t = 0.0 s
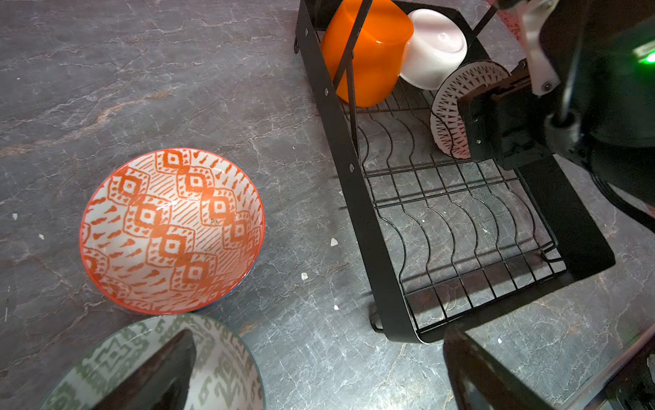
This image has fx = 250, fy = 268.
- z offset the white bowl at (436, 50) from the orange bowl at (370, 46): 6.6 centimeters.
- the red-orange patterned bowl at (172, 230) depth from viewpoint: 21.6 centimeters.
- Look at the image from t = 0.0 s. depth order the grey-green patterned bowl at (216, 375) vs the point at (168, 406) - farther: The grey-green patterned bowl at (216, 375).
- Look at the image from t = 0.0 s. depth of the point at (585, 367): 31.5 centimeters.
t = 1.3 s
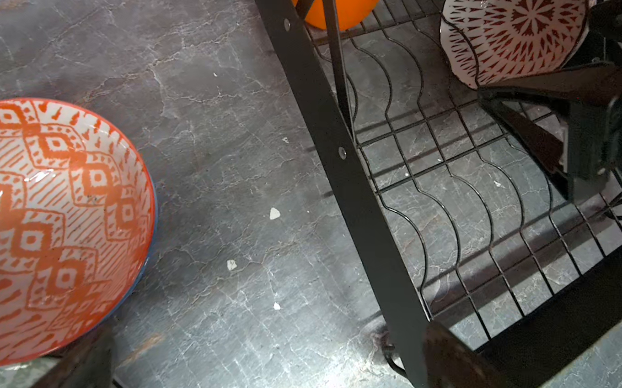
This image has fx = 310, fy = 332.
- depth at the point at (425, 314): 17.9 centimeters.
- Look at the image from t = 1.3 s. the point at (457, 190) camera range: 30.2 centimeters.
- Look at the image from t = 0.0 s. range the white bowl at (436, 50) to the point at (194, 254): 37.2 centimeters.
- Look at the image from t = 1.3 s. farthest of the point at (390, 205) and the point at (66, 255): The point at (390, 205).
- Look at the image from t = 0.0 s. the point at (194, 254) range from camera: 21.6 centimeters.
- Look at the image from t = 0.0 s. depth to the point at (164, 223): 21.3 centimeters.
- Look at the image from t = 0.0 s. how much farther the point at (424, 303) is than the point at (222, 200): 5.8 centimeters.
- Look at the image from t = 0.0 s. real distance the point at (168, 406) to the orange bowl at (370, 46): 30.9 centimeters.
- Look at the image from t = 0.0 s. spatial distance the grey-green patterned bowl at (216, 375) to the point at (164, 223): 12.1 centimeters.
